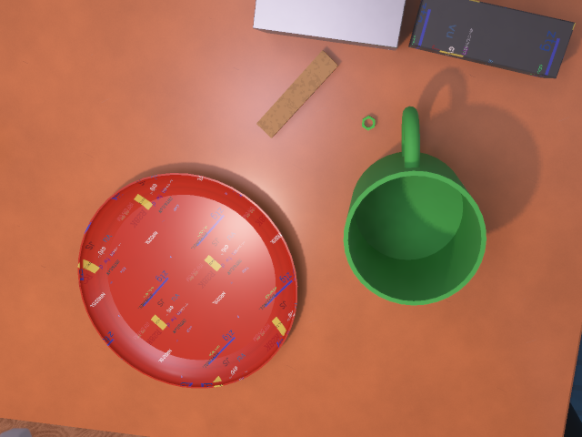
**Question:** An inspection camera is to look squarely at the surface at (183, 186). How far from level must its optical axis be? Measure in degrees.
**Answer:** 66

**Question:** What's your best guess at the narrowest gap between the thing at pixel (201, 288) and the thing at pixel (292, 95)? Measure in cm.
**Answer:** 4.8

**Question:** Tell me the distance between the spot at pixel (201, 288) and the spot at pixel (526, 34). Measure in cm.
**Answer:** 31.3

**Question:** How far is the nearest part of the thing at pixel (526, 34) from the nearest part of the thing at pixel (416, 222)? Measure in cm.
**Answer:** 3.9

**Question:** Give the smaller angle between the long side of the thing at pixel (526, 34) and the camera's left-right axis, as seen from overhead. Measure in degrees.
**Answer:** 13

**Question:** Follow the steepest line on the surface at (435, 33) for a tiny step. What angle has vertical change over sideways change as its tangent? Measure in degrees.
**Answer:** 0

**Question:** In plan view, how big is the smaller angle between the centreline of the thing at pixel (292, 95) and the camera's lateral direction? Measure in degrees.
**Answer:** 47

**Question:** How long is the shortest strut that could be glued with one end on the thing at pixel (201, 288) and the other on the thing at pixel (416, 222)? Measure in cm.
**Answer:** 5.3

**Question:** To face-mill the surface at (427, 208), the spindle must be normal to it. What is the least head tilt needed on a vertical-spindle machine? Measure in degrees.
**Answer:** 0

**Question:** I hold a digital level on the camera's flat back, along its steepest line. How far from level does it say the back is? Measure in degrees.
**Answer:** 17

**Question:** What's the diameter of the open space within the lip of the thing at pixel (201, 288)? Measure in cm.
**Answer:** 18.7

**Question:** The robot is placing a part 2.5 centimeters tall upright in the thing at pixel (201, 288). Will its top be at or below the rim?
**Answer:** No

